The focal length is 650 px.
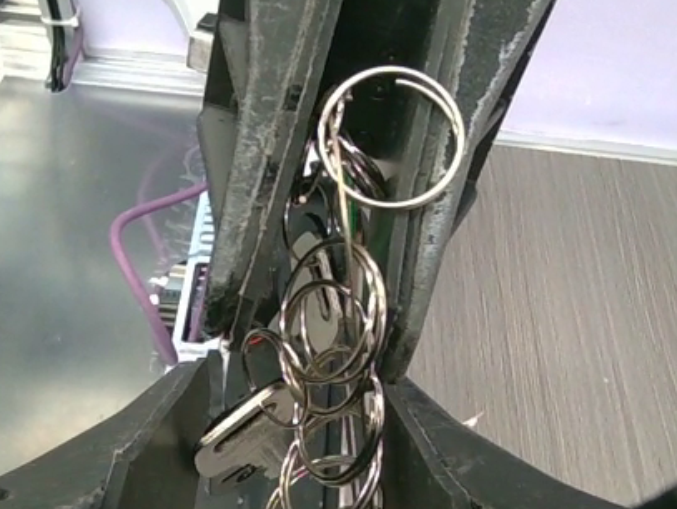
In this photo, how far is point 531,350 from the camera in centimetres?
55.5

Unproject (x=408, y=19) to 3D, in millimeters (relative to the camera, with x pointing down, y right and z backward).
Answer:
(-52, 15, -151)

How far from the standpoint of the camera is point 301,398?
10.4cm

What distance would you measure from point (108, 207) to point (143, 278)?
88mm

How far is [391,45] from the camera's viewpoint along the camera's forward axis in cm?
15.4

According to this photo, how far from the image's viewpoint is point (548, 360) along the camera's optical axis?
0.551 m

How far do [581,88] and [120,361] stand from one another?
0.567 meters

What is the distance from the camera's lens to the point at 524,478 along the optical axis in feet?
0.275

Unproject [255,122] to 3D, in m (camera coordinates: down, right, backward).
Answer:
(-0.021, -0.014, -0.107)

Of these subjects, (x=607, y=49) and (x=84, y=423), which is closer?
(x=84, y=423)

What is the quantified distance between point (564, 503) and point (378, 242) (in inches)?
1.95

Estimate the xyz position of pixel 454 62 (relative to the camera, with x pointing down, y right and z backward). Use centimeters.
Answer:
(-3.2, 2.0, -11.4)

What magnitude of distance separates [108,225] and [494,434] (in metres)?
0.373

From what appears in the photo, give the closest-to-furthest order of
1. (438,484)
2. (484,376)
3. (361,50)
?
1. (438,484)
2. (361,50)
3. (484,376)

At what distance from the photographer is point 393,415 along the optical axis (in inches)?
4.50

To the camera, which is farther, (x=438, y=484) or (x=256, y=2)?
(x=256, y=2)

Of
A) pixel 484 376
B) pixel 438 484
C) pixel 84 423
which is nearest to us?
pixel 438 484

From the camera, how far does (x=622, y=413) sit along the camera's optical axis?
1.736 feet

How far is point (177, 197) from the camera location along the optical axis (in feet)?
1.945

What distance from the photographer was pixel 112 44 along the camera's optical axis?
700 millimetres

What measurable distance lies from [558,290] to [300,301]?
533mm

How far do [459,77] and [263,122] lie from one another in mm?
34

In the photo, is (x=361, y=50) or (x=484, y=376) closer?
(x=361, y=50)
